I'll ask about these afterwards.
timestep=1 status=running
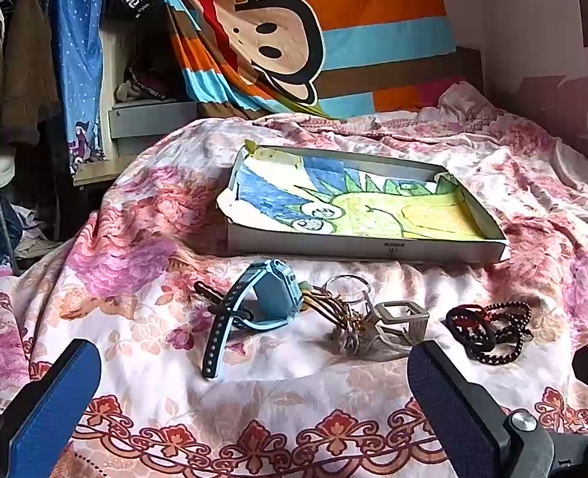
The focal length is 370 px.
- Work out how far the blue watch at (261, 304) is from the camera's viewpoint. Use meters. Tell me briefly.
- Maybe 0.316 m.
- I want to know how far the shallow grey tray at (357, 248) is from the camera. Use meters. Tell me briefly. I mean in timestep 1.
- Around 0.393 m.
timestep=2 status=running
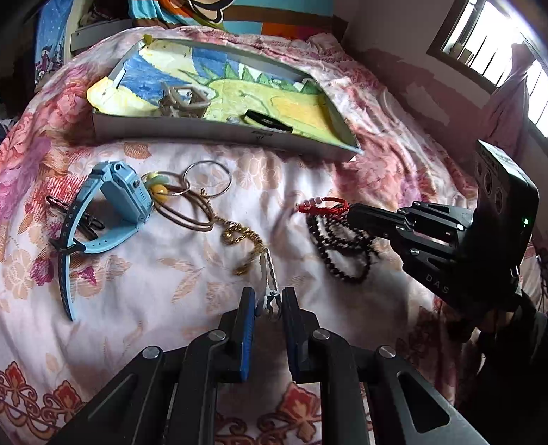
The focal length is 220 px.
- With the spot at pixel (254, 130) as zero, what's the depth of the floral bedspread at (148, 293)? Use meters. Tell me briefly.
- I'd say -0.100 m.
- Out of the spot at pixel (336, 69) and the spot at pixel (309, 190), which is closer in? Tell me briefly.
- The spot at pixel (309, 190) is nearer.
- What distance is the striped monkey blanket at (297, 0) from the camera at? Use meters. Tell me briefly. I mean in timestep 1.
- Estimated at 1.499 m.
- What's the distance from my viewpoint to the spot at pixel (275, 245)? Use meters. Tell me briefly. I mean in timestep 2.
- 0.175 m from the camera.
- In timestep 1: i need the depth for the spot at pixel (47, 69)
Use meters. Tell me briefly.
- Approximately 0.846 m.
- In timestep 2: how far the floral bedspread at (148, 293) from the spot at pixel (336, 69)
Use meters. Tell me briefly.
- Approximately 1.380 m.
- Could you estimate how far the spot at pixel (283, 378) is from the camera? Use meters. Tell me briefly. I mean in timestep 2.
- It's 0.084 m away.
